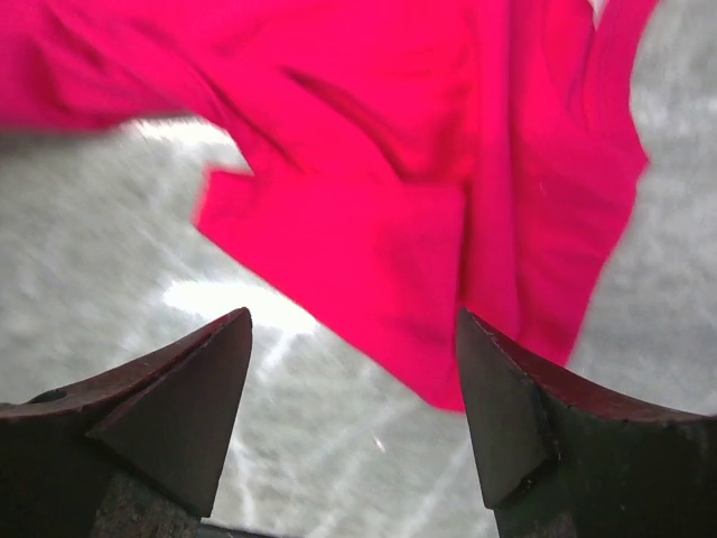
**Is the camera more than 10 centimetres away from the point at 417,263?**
yes

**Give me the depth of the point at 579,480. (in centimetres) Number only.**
6.1

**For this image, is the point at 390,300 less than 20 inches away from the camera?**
yes

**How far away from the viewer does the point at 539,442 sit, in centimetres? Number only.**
7.5

